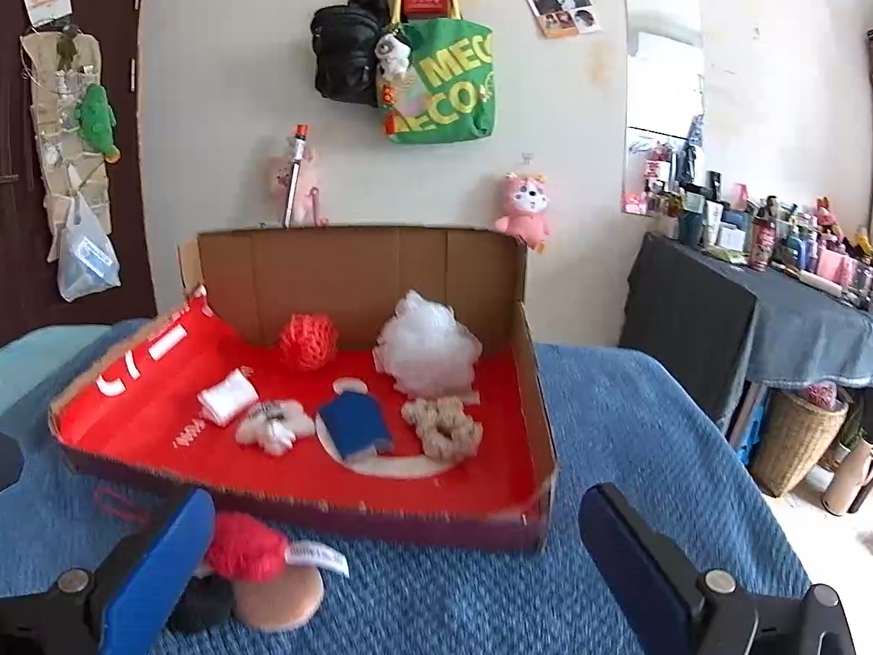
In a left-right mirrored copy of the photo, which side of the beige scrunchie is the red-hatted plush doll on, right or left?
a) left
b) right
b
Suppose the red-hatted plush doll were placed in the white puff's spot. Would it appear smaller in the camera image than it does now?
a) no
b) yes
b
If something is placed just left of the white puff in the picture, is it on the side of the white puff that faces the red-hatted plush doll?
a) yes
b) no
a
Suppose the white plush slid a tiny bit left within the picture. Would its on-screen distance from the beige scrunchie grow?
a) no
b) yes
b
Which image half, left or right, should the arm drop a lid in so it is on the other side from the white plush?
a) left
b) right
b
